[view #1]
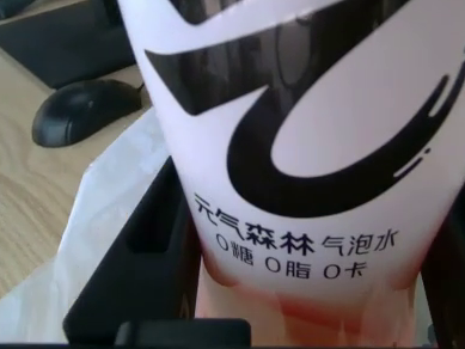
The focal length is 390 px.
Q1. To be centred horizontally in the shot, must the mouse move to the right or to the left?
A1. Right.

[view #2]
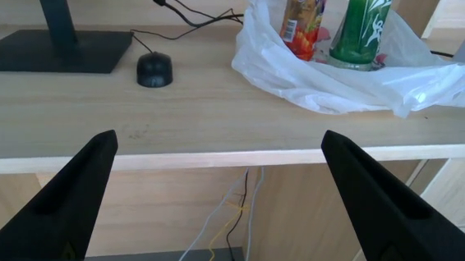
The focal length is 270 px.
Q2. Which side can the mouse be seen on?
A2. Left.

